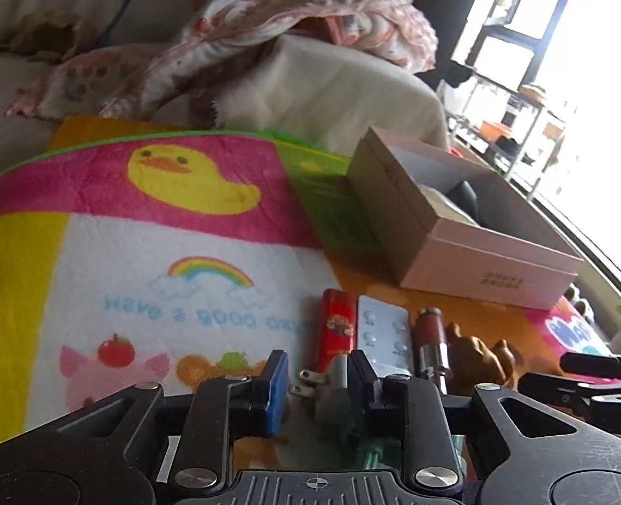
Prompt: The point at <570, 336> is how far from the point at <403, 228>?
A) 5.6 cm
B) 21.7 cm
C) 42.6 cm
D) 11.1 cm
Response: B

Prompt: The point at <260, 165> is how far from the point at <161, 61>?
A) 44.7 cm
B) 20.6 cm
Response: B

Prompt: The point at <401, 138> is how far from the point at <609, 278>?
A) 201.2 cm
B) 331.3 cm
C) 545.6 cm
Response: A

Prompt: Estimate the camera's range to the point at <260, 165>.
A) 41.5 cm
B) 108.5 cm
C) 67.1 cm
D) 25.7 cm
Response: A

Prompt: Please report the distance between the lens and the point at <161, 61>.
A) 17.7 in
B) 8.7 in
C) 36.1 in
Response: A

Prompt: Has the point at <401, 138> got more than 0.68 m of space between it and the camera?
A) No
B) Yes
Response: A

